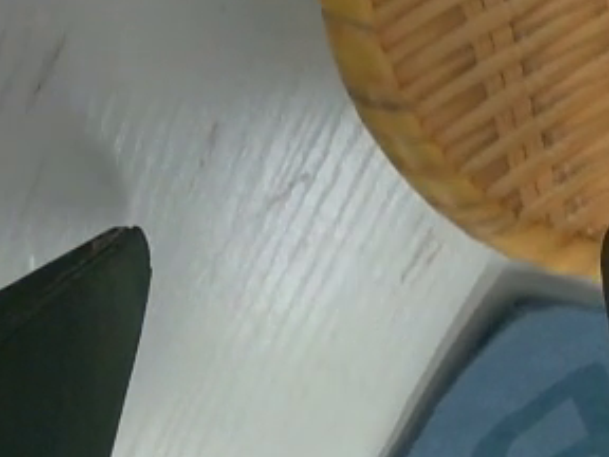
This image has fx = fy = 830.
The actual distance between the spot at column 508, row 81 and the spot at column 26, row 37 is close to 8.8 cm.
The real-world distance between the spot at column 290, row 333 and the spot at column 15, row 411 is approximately 9.3 cm.
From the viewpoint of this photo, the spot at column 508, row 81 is 15.6 cm away.
